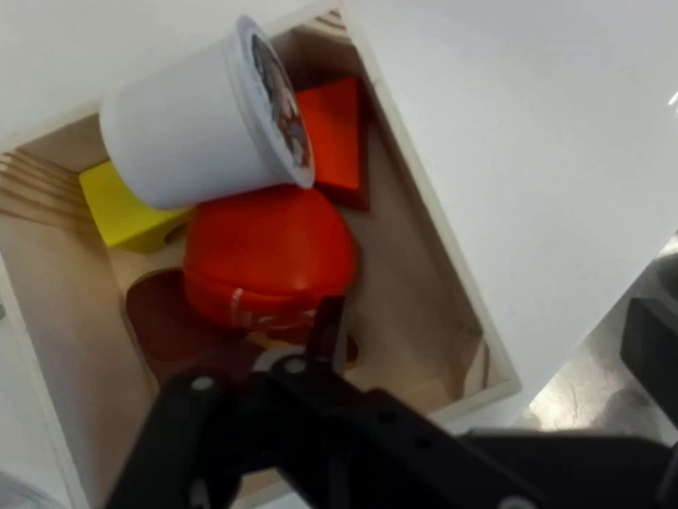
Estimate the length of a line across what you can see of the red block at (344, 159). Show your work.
True size ≈ 4.8 cm
Opposite edges: (327, 82), (355, 209)
Size in the image = √((355 − 327)² + (209 − 82)²) = 130 px
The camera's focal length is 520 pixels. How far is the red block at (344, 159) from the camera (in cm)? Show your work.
Depth = focal length × true size / size in the image = 520 × 4.8 / 130 = 19.2 cm
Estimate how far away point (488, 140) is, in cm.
21.8
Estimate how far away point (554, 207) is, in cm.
21.4
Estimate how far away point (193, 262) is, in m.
0.162
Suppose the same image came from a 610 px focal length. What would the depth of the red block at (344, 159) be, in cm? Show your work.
Depth = focal length × true size / size in the image = 610 × 4.8 / 130 = 22.5 cm
